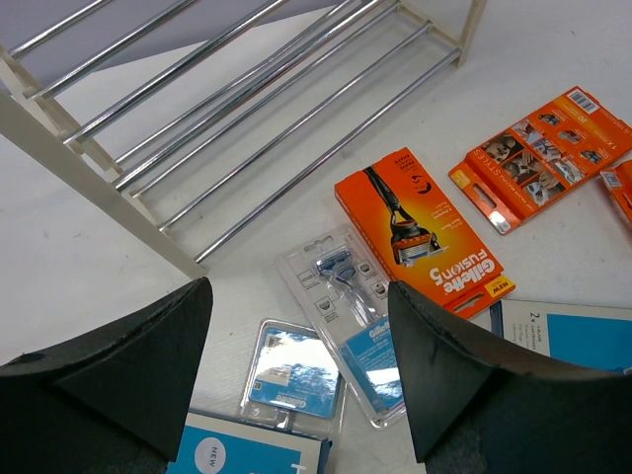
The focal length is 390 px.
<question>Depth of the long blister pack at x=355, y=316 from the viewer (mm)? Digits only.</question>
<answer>388</answer>
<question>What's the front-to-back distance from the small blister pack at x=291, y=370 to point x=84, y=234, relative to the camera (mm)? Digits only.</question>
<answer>94</answer>
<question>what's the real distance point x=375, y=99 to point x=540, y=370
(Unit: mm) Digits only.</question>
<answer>493</answer>
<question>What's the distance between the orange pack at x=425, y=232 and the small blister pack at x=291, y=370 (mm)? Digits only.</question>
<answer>197</answer>
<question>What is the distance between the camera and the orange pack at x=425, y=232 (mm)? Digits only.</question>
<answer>411</answer>
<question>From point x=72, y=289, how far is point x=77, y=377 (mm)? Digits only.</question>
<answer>449</answer>
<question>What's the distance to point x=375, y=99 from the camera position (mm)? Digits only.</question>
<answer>510</answer>
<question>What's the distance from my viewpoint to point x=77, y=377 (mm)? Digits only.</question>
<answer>64</answer>
